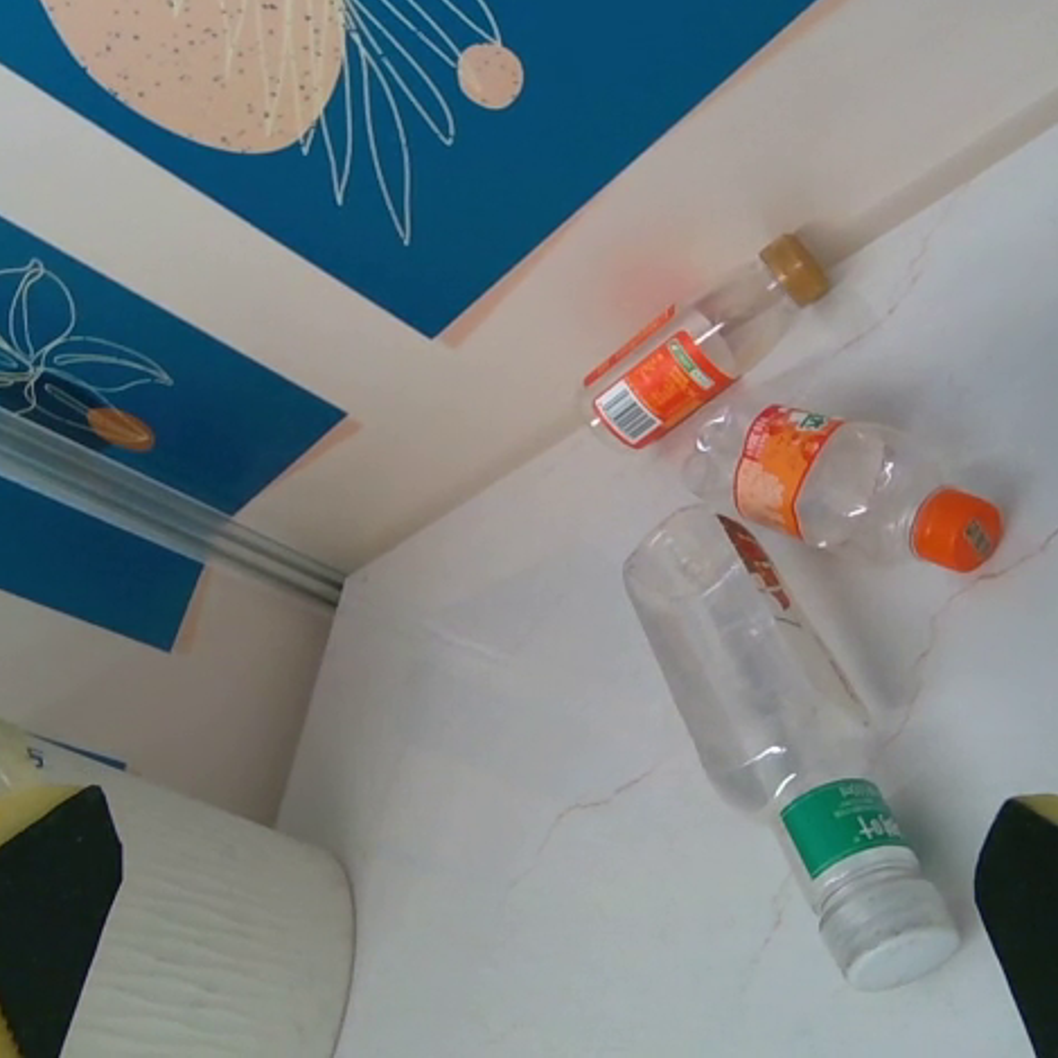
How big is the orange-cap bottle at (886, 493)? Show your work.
Actual size ≈ 14.6 cm
Opposite edges: (694, 452), (1003, 519)
Size in the image = √((1003 - 694)² + (519 - 452)²) = 316 px
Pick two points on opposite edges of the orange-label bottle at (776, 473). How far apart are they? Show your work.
Actual size ≈ 5.3 cm
Opposite edges: (759, 522), (800, 412)
Size in the image = √((800 - 759)² + (522 - 412)²) = 117 px
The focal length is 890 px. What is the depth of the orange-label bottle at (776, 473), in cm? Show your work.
Distance = focal length · actual size / size in the image = 890 · 5.3 / 117 = 40.3 cm
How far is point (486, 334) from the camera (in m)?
0.616
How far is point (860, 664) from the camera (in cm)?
37.8
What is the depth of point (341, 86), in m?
0.473
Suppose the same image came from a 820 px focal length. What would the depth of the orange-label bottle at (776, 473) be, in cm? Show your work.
Distance = focal length · actual size / size in the image = 820 · 5.3 / 117 = 37.1 cm
